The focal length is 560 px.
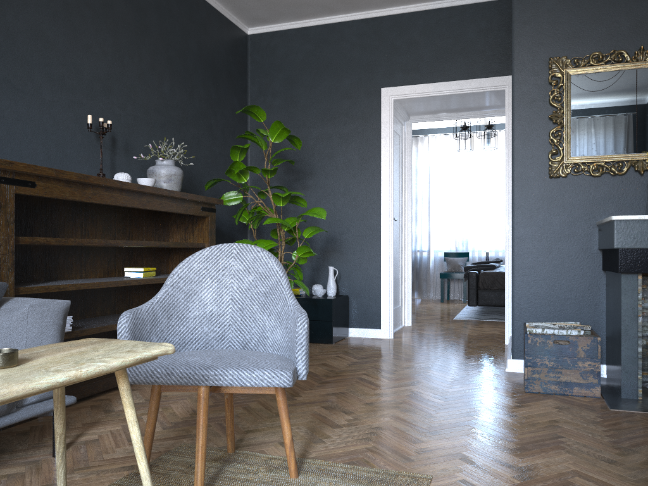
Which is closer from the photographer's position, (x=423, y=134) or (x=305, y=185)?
(x=305, y=185)

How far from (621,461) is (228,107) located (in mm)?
4268

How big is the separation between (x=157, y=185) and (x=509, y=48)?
316 centimetres

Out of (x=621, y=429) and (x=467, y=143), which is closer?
(x=621, y=429)

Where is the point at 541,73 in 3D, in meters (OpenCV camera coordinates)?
(1.41, -1.16, 3.63)

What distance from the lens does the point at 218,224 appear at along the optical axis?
5.04m

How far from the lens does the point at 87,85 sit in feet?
11.5

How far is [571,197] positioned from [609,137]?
420 millimetres

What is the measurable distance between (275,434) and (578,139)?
2613 mm

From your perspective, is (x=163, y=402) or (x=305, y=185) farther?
(x=305, y=185)

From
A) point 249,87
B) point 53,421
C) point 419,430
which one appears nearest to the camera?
point 53,421

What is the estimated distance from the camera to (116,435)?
7.77 ft

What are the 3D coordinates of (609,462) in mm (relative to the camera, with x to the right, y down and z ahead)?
(1050, 777, 2067)

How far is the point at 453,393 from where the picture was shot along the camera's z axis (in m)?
3.10

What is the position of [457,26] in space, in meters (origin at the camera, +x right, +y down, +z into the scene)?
(1.17, -1.98, 4.92)

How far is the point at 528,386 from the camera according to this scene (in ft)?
10.2

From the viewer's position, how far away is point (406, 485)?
6.10ft

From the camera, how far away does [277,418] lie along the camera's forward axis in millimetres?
2615

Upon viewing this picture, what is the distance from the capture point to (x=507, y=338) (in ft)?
15.6

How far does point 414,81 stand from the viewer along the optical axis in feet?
16.5

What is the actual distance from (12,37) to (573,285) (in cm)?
356

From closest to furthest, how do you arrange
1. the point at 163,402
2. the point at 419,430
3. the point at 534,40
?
the point at 419,430 → the point at 163,402 → the point at 534,40

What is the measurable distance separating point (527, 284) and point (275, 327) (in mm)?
2197
